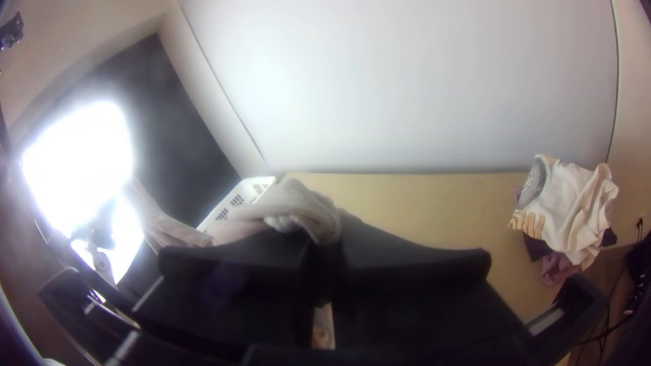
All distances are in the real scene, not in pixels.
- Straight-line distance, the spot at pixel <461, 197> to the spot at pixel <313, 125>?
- ~27.5 inches
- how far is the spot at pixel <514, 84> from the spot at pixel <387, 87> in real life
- ~17.2 inches
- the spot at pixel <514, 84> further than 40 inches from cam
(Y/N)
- N
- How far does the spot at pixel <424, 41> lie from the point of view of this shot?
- ~23.3 inches
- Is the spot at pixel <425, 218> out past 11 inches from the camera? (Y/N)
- Y
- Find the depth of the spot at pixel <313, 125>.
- ~41.7 inches
